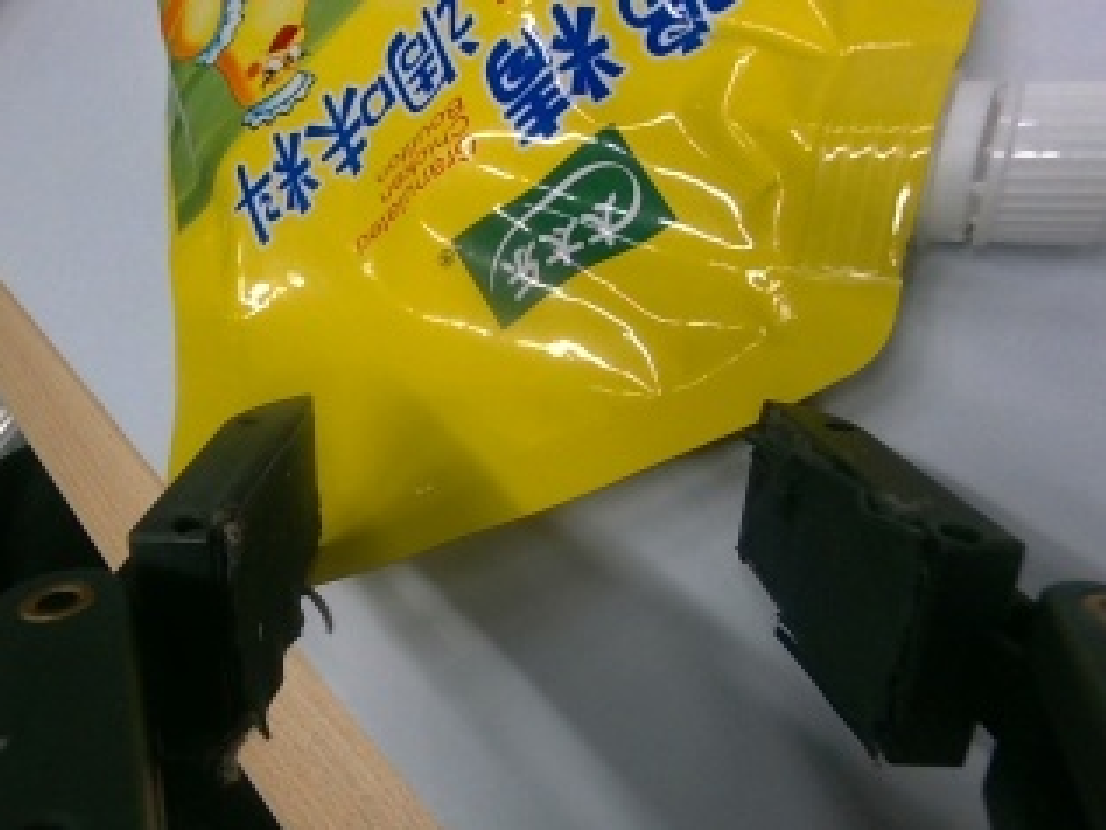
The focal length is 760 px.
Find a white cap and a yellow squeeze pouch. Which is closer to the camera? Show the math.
White cap: at (1044, 141), depth: about 9.6 cm
Yellow squeeze pouch: at (544, 211), depth: about 13.2 cm
Comparison: 9.6 < 13.2
Closer: white cap
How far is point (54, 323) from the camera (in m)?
0.21
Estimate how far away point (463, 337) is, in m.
0.14
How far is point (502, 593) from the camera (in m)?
0.13
